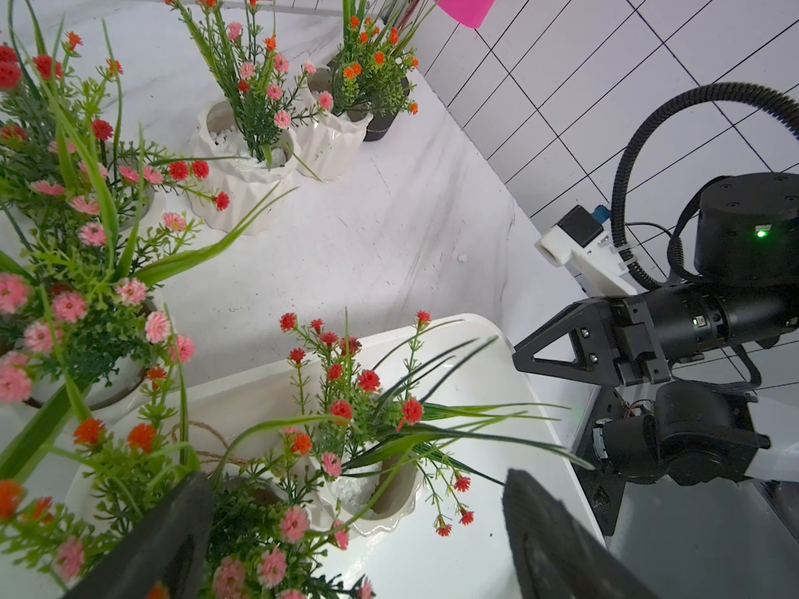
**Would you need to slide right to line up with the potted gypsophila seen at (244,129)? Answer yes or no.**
No

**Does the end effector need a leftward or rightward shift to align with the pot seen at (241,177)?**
Left

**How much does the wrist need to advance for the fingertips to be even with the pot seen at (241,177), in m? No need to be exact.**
About 0.22 metres

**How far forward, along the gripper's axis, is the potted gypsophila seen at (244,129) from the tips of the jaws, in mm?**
About 236 millimetres

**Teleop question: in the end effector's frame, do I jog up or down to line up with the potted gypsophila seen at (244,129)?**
Up

